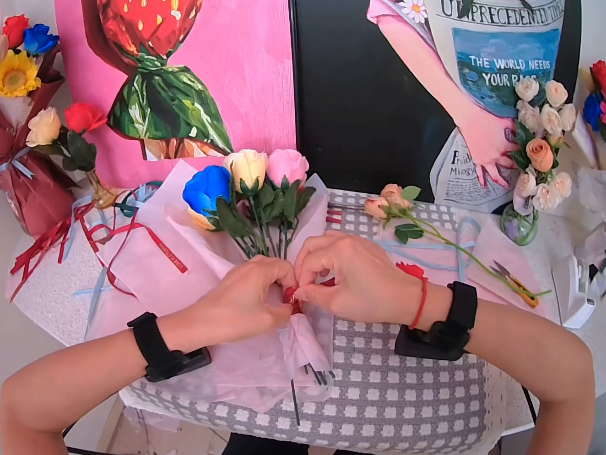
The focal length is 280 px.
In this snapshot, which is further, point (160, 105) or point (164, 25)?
point (160, 105)

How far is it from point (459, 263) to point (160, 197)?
18.28 inches

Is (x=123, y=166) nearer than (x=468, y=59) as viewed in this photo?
No

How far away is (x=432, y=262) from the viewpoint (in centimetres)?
35.6

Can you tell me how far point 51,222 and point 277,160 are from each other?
0.444m

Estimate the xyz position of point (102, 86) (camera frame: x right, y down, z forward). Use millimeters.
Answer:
(-332, -242, 342)

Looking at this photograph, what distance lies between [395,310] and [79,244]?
485 mm

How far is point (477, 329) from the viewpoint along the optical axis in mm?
178

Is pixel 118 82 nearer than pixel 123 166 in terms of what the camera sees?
Yes

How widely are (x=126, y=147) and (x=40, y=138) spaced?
0.560ft

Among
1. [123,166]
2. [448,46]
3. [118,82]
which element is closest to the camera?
[448,46]

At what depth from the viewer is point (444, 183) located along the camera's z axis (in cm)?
41.9

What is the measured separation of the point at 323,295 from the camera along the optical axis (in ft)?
0.783

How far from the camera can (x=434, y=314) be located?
0.638ft

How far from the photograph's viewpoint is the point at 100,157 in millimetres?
449

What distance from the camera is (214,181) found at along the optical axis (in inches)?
12.30

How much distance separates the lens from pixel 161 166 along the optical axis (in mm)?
438

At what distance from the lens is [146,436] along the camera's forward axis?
739 mm

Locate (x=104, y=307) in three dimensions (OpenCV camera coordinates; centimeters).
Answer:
(-25.8, 11.0, 29.3)

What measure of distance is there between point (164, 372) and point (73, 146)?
15.97 inches

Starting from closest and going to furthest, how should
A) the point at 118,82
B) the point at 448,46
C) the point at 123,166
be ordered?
the point at 448,46 < the point at 118,82 < the point at 123,166

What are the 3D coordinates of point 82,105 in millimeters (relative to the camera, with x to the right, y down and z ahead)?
(-347, -198, 318)

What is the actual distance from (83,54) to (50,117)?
0.132 metres
